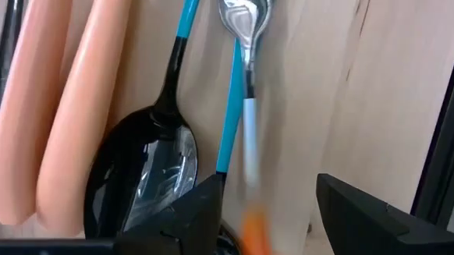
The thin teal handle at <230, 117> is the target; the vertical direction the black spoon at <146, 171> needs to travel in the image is up.
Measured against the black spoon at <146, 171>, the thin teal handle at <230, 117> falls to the right in the image.
